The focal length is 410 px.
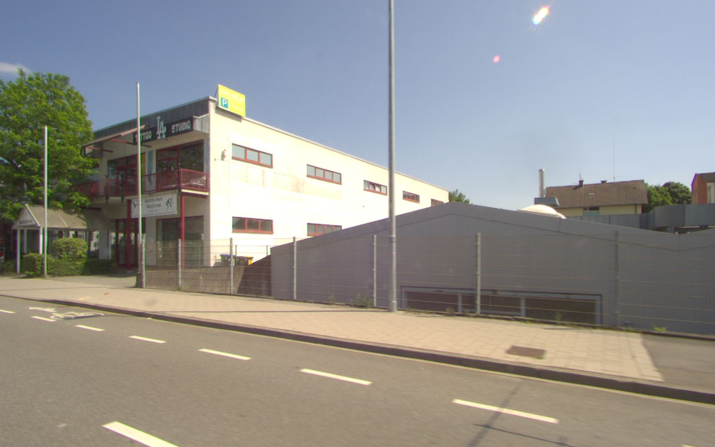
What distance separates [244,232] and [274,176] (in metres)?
4.23

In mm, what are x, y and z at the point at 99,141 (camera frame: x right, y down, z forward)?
(-14894, -4503, 23876)

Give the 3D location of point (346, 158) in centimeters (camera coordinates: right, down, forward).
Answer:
(-87, -501, 3325)

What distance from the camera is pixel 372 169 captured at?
121 ft

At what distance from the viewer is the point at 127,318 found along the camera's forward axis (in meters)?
9.16

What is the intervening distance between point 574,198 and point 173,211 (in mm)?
59396

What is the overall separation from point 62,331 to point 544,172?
25.6 metres

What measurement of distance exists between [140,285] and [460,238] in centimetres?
1157

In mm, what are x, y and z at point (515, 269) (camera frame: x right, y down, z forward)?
(4977, 1380, 12885)

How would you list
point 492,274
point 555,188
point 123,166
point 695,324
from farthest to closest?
point 555,188, point 123,166, point 492,274, point 695,324

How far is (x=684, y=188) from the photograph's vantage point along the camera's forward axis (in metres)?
68.6

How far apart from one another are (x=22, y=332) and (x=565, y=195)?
6939 cm

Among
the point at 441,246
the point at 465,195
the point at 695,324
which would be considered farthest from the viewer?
the point at 465,195

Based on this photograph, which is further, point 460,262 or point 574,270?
point 460,262

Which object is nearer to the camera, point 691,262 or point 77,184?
point 691,262

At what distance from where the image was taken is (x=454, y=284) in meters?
13.9

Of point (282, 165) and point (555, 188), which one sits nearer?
point (282, 165)

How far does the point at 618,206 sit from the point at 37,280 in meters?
65.1

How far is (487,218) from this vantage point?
44.0 feet

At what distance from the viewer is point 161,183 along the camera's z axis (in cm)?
2135

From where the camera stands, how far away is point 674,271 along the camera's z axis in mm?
10796

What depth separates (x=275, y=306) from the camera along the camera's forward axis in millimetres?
10164

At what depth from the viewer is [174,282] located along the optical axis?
16.0 meters
